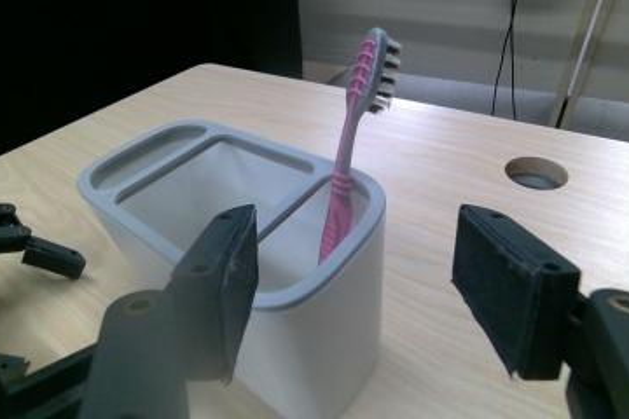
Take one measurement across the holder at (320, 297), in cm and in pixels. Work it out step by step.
True size ≈ 17.5 cm
Edge pixels: (163, 127), (376, 357)
Size in the image = √((376 - 163)² + (357 - 127)²) = 313 px
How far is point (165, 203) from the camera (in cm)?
20.4
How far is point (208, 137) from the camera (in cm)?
20.7
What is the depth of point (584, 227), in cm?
27.9
